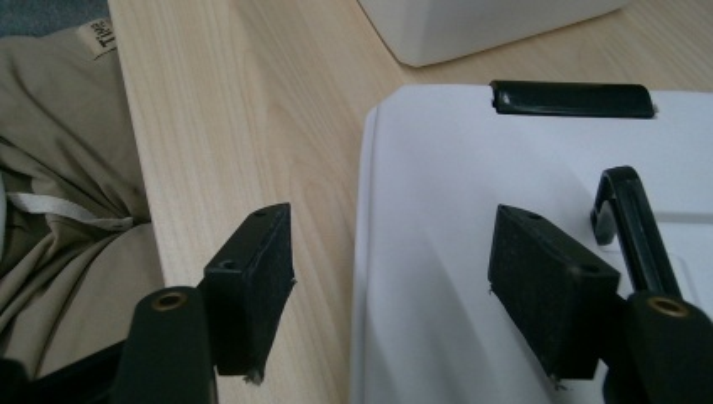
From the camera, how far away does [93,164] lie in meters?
0.301

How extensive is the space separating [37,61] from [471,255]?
375 mm

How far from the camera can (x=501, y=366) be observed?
4.46 inches

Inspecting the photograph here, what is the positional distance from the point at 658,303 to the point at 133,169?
0.354 m

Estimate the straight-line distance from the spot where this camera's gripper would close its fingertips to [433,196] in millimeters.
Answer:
36

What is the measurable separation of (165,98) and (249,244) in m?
0.154

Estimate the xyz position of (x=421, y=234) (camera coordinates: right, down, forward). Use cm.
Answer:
(2.4, 1.2, 13.3)

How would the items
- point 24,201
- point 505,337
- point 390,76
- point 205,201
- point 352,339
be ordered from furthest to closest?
1. point 24,201
2. point 390,76
3. point 205,201
4. point 352,339
5. point 505,337

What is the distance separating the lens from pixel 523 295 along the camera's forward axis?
83mm

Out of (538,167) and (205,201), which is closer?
(538,167)

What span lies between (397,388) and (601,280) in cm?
7.2

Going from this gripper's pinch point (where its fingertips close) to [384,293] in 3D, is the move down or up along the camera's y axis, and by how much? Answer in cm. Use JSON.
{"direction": "down", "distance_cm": 2.3}

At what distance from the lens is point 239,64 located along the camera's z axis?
20.4cm

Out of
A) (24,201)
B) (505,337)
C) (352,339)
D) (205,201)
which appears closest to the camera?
(505,337)

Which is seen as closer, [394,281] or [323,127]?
[394,281]

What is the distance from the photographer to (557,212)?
13.4 centimetres

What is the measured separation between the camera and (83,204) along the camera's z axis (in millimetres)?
287

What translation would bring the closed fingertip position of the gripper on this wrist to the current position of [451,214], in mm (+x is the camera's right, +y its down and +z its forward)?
(27, -4, 24)

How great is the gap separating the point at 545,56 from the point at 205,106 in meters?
0.192

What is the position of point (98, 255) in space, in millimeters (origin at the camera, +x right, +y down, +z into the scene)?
(-193, 39, 272)

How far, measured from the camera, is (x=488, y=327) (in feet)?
0.391

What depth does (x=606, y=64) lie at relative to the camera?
206 millimetres

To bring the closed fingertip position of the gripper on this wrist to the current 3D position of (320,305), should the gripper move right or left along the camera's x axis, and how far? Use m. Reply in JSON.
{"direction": "left", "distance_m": 0.023}

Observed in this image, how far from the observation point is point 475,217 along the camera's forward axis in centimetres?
13.6

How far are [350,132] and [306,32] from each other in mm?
74

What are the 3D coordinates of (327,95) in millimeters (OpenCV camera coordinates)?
(-15, -58, 195)

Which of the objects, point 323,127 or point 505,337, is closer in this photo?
point 505,337
